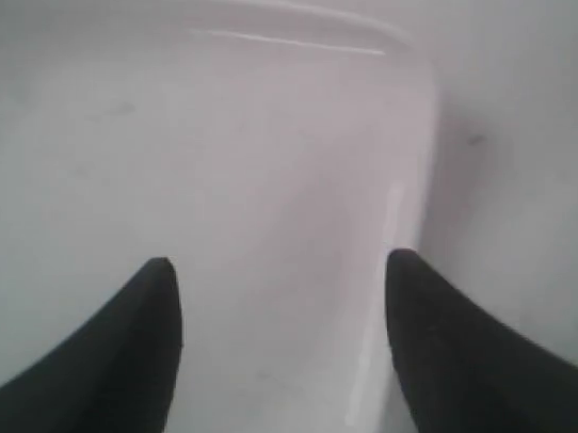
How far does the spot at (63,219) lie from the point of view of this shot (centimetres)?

approx. 21.1 cm

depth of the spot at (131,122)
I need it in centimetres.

approx. 20.7 cm

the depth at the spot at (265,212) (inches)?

approx. 9.1 in

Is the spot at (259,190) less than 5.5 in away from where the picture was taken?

no

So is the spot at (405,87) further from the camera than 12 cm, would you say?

yes

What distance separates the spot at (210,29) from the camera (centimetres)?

approx. 20.6 cm

